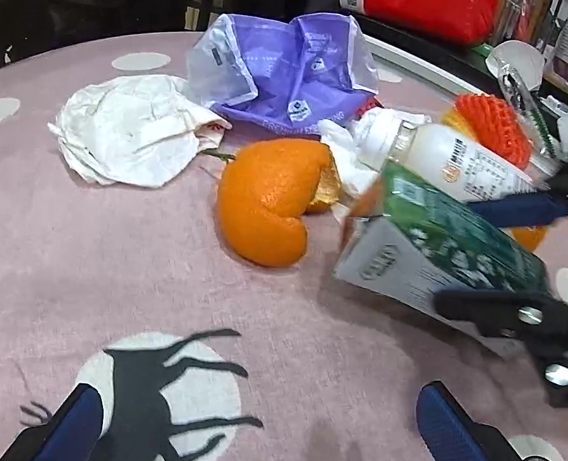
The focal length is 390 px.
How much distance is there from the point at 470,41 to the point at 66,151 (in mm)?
683

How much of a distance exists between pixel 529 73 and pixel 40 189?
717 millimetres

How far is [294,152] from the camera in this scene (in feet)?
0.694

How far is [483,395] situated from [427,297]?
2.69 inches

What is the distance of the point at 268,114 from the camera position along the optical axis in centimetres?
28.0

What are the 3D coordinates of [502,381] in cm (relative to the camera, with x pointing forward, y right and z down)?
(17.9, 12.3, 7.9)

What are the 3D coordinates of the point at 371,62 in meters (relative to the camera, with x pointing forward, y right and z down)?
(0.296, 0.073, -0.141)

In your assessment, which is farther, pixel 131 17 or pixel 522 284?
pixel 131 17

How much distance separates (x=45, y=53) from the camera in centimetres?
42.2

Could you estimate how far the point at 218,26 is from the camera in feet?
0.805

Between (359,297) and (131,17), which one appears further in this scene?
(131,17)

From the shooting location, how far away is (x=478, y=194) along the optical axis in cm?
22.3

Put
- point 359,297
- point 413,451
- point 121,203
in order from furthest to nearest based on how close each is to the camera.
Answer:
1. point 121,203
2. point 359,297
3. point 413,451

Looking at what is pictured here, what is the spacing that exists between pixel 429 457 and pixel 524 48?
677 millimetres

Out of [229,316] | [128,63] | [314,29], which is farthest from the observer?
[128,63]

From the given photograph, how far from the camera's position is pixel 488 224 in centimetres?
17.0

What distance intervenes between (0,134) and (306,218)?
27.0cm

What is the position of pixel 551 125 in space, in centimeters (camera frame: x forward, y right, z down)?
(52.3, 44.7, -19.1)

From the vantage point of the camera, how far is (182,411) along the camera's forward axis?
141 mm

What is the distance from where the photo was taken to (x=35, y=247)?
0.612ft

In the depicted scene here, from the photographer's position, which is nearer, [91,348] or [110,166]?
[91,348]

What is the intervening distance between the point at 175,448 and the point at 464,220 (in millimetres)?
156

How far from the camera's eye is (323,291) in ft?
0.663
